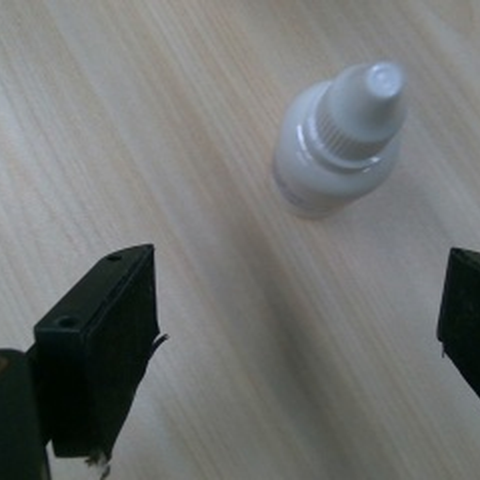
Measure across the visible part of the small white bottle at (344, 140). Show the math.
Physical span ≈ 2.9 cm
Edge pixels: (316, 84), (370, 191)
Span in pixels = √((370 - 316)² + (191 - 84)²) = 120 px
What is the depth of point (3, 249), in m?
0.150
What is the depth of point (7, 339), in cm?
14.9
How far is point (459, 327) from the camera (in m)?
0.094
